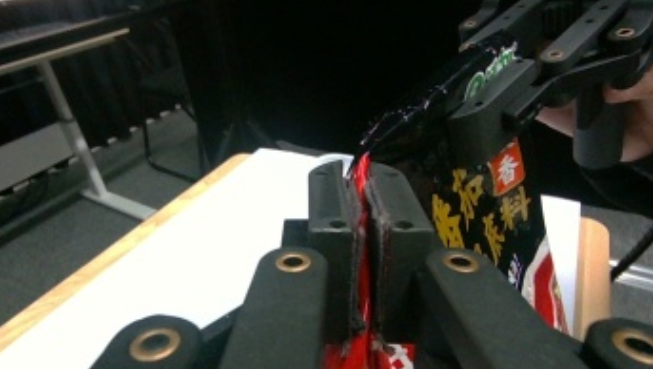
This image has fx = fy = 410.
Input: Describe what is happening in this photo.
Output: A pair of black gripper jaws in the foreground pinches the red edge of a shiny packet, while another black gripper holds the packet from the upper right. The packet is mostly black, with yellow Chinese characters. Behind them are a wood-edged table with a white surface, a dark backdrop and a grey floor.
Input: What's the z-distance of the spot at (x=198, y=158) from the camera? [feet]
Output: 6.9
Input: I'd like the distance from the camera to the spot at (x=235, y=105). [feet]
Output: 5.1
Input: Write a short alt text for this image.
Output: Two black grippers holding a shiny printed packet
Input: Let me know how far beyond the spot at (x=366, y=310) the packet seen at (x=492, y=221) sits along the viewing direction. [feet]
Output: 0.3
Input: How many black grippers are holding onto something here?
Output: There are two black grippers.
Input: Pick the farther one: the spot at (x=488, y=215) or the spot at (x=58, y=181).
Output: spot at (x=58, y=181)
